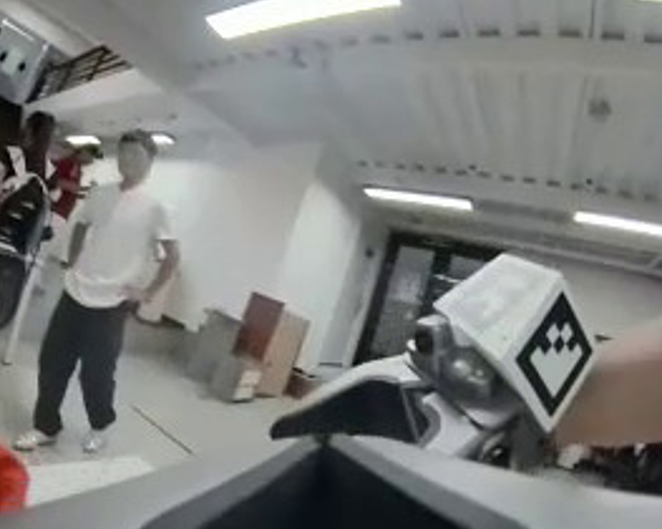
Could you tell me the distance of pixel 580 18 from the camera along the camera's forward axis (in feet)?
5.38

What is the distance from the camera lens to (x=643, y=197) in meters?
3.11

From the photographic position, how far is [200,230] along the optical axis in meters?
4.44

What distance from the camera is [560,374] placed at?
0.647 ft

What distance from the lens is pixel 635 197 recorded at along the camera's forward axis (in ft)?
10.37

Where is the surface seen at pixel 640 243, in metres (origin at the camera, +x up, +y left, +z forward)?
(0.219, -3.489, 3.621)

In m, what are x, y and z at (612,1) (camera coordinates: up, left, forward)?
(1.332, -1.461, 1.445)

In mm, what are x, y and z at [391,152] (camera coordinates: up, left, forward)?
(1239, -674, 4067)

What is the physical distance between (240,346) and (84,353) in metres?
2.25

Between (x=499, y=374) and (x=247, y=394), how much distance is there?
3.48m

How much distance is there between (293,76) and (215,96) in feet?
4.35

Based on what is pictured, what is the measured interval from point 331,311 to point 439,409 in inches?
187.99

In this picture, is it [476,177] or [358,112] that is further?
[476,177]

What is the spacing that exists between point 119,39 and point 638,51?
3.76 meters

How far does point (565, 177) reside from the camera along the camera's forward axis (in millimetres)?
3325

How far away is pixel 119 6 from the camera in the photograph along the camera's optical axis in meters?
2.53

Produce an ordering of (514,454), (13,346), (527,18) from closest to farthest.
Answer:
(514,454), (527,18), (13,346)

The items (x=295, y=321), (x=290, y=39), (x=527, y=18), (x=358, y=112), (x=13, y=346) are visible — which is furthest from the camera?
(x=295, y=321)

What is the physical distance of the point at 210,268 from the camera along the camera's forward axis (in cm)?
423.2

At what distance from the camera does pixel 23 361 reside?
2.21m

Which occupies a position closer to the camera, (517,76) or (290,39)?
(517,76)

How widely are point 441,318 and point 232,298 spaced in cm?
394.3

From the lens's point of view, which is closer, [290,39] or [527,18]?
[527,18]
